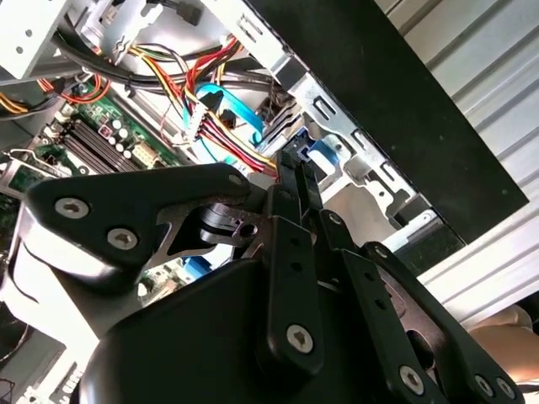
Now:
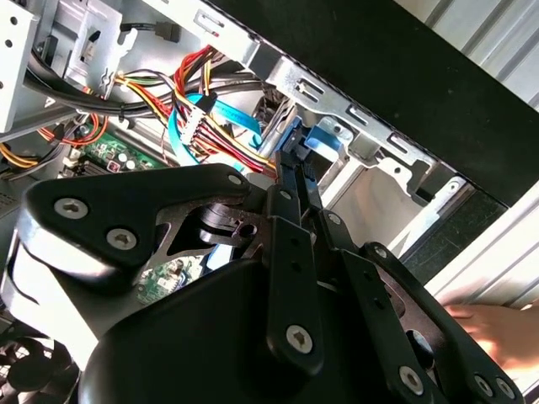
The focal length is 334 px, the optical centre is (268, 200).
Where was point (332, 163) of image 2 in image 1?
[326, 176]
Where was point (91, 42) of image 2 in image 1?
[113, 6]
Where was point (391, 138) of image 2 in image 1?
[383, 165]
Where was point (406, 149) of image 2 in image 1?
[394, 177]
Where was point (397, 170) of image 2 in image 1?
[381, 194]
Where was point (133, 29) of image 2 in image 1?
[159, 5]
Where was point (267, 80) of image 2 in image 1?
[289, 90]
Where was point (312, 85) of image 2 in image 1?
[327, 104]
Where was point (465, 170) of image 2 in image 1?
[438, 206]
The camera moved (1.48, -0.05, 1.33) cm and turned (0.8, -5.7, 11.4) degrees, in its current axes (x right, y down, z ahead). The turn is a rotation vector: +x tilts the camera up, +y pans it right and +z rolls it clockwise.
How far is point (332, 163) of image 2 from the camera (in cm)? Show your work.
Match in image 1: (326, 176)
Lens distortion: small
Corrected for the turn = (326, 176) rotated by (-0.8, 5.7, -11.4) degrees = (355, 166)
Parallax in x = 355 - 332 = 23 px
Pixels from centre = 355 - 268 = 87 px
Depth = (focal length * move right - pixels from centre * move ahead) / parallax = (334 * 1.48 - 87 * 1.33) / 23 = (494.32 - 115.71) / 23 = 378.61 / 23 = 16.5 cm
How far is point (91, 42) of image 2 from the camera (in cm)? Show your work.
Match in image 1: (113, 6)
Lens distortion: small
Corrected for the turn = (113, 6) rotated by (-0.8, 5.7, -11.4) degrees = (120, 50)
Parallax in x = 120 - 91 = 29 px
Pixels from centre = 120 - 268 = -148 px
Depth = (focal length * move right - pixels from centre * move ahead) / parallax = (334 * 1.48 - (-148) * 1.33) / 29 = (494.32 - (-196.84)) / 29 = 691.16 / 29 = 23.8 cm
